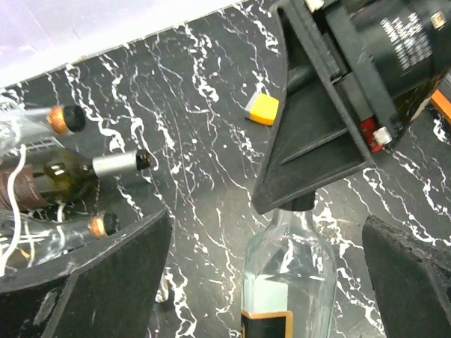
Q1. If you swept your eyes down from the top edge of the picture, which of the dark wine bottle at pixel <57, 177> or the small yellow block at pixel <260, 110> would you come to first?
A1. the small yellow block

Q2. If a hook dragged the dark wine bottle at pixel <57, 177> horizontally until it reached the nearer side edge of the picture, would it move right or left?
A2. left

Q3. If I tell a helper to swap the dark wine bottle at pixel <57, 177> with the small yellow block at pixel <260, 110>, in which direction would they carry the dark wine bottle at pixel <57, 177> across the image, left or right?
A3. right

